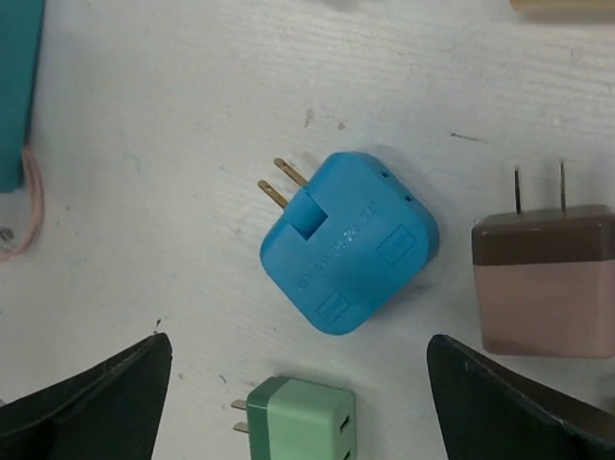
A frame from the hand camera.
Which direction, right or left, takes the gripper farther from the blue plug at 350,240?
A) right B) left
B
From the blue plug at 350,240, in which camera directions and by how much does the brass prong at 281,161 lie? Left/right, up/down, forward/back please.
A) 2.7cm left, 3.6cm down, 2.4cm forward B) 2.7cm right, 3.6cm down, 2.4cm forward C) 2.7cm left, 3.6cm up, 2.4cm forward D) 2.7cm right, 3.6cm up, 2.4cm forward
C
